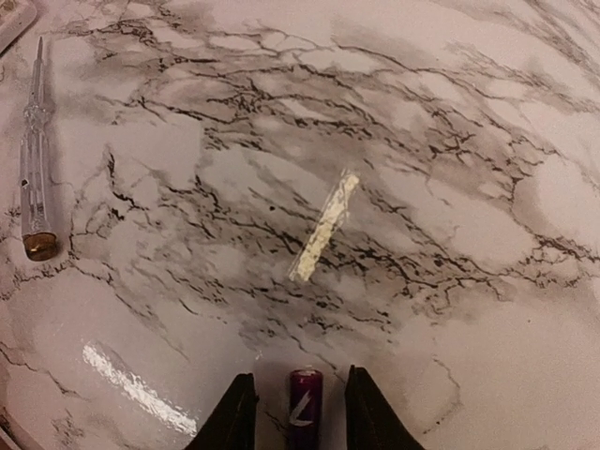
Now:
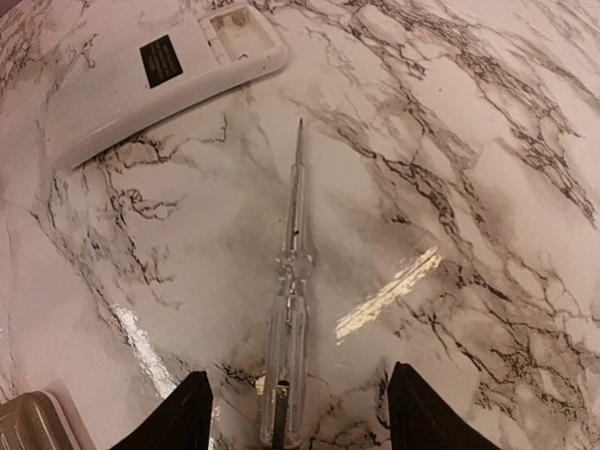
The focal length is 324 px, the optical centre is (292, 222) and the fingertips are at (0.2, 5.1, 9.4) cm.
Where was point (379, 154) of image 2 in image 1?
[94, 29]
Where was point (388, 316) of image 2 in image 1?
[105, 115]
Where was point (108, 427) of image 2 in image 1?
out of view
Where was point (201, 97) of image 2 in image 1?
out of view
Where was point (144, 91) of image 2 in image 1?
out of view
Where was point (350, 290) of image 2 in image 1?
[77, 113]
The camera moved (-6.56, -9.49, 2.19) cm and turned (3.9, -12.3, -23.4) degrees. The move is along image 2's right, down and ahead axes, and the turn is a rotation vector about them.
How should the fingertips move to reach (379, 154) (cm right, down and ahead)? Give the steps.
Same point in image 1: (94, 29)
Lens distortion: too large to triangulate
Estimated depth ≈ 13.3 cm
Right of the camera ≈ 3.7 cm
Down from the camera ≈ -2.9 cm
From the fingertips = (right, down, depth) − fingertips = (3.7, -2.9, 13.3) − (0.2, 5.1, 9.4) = (3.5, -8.0, 3.9) cm
Between the fingers? no
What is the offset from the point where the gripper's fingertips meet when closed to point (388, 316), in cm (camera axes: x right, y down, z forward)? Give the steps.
Same point in image 1: (105, 115)
Lens distortion: too large to triangulate
Estimated depth ≈ 11.2 cm
Right of the camera ≈ 3.5 cm
Down from the camera ≈ 3.4 cm
From the fingertips = (right, down, depth) − fingertips = (3.5, 3.4, 11.2) − (0.2, 5.1, 9.4) = (3.3, -1.7, 1.8) cm
Between the fingers? no
